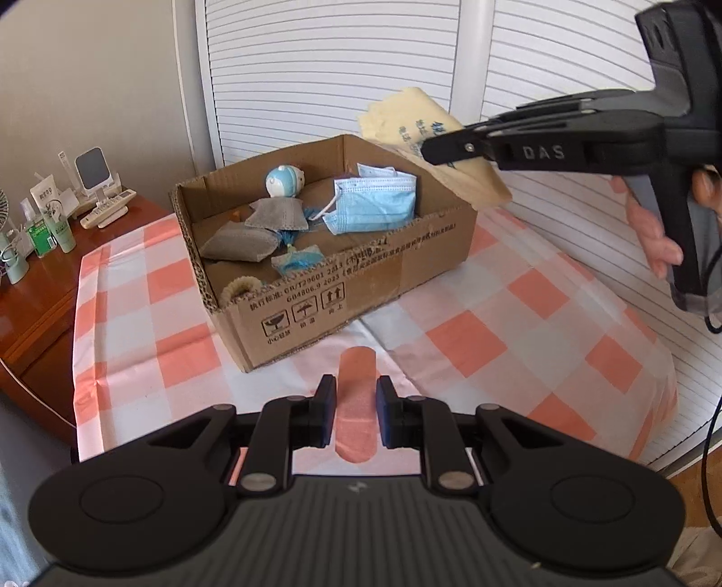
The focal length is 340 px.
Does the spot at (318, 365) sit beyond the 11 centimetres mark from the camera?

yep

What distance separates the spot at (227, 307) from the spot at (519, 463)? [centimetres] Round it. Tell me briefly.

About 19 centimetres.

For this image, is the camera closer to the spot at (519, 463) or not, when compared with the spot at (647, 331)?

yep

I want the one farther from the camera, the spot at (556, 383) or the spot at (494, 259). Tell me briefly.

Looks like the spot at (494, 259).

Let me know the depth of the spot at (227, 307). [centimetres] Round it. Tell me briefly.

I'd estimate 20 centimetres.

